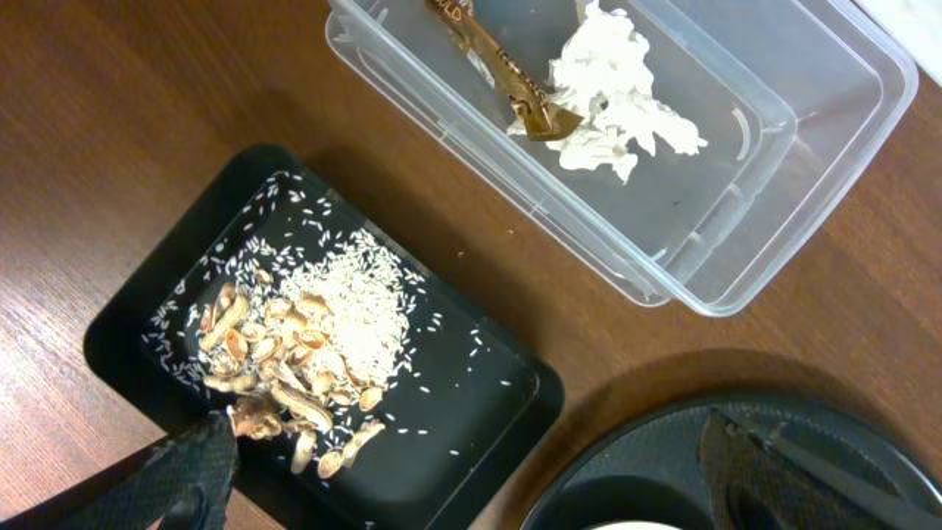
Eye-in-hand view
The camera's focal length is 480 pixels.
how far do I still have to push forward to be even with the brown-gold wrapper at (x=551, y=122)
25.1 cm
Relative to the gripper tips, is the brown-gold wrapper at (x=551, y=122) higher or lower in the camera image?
higher
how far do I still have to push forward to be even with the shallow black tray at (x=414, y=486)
16.8 cm
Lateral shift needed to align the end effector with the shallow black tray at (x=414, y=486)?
left 4.2 cm
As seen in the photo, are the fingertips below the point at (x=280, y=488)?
no
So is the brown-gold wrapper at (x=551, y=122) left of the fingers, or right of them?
right
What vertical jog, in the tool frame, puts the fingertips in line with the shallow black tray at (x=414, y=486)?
down 22.1 cm
